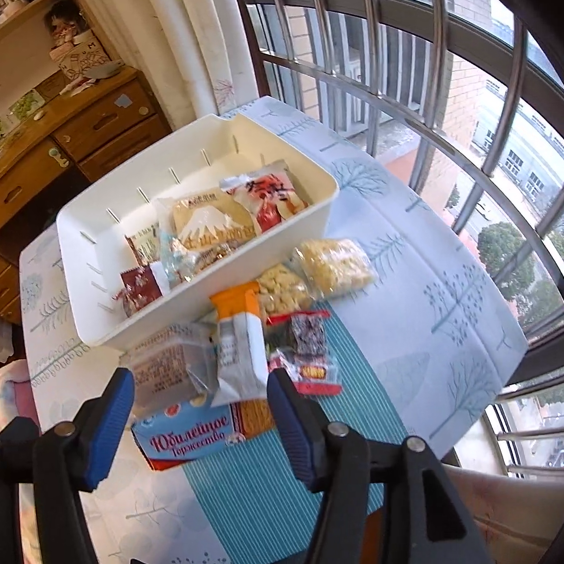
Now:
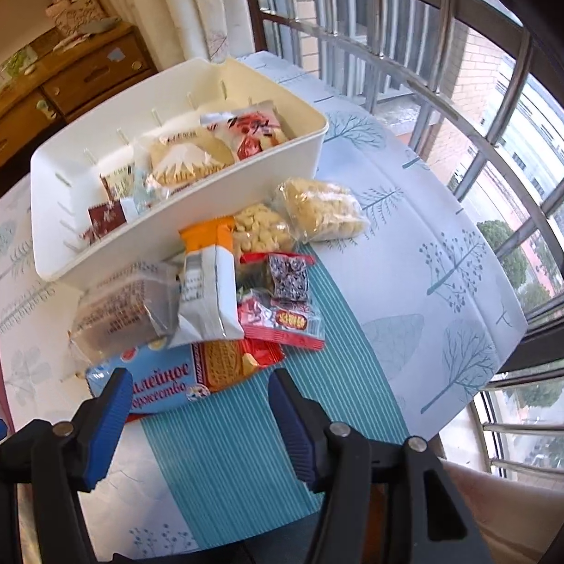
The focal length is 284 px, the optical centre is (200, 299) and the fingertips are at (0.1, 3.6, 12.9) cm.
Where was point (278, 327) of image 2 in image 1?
[302, 379]
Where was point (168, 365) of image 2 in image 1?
[208, 418]
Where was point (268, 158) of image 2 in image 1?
[288, 228]
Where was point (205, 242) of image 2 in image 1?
[235, 309]
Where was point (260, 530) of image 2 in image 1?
[291, 551]
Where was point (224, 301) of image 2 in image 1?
[257, 364]
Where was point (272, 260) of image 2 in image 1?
[294, 320]
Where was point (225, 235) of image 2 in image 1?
[252, 300]
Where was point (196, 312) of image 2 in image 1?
[234, 376]
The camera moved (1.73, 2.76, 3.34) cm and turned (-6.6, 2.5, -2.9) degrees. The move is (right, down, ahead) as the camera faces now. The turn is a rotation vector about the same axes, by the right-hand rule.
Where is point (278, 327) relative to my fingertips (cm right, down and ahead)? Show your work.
Same point in image 1: (302, 379)
Lens distortion: too large to triangulate
Depth by eye ~ 21.9 cm
Right of the camera ~ 6.2 cm
Down from the camera ~ 2.2 cm
From the fingertips = (right, down, depth) - fingertips = (6.2, 2.2, 21.9) - (0.1, 3.6, 12.9) = (6.1, -1.4, 9.0) cm
Would closing now pinch that exact spot? no
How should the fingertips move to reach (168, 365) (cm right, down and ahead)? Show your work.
Same point in image 1: (208, 418)
Lens distortion: small
With the camera's turn undone = (208, 418) rotated by (6.6, -2.5, 2.9) degrees = (191, 381)
Disparity in x = 191 - 168 = 23 px
Pixels from centre = 191 - 200 = -9 px
Depth = (focal length * move right - pixels from centre * move ahead) / disparity = (284 * 1.73 - (-9) * 3.34) / 23 = (491.32 - (-30.06)) / 23 = 521.38 / 23 = 22.7 cm
Right of the camera = (x - centre x) * depth / focal length = (168 - 200) * 22.7 / 284 = -2.6 cm
Down from the camera = (y - centre y) * depth / focal length = (365 - 299) * 22.7 / 284 = 5.3 cm
From the fingertips = (right, down, depth) - fingertips = (-2.6, 5.3, 22.7) - (0.1, 3.6, 12.9) = (-2.7, 1.7, 9.8) cm
Would closing now pinch that exact spot? no
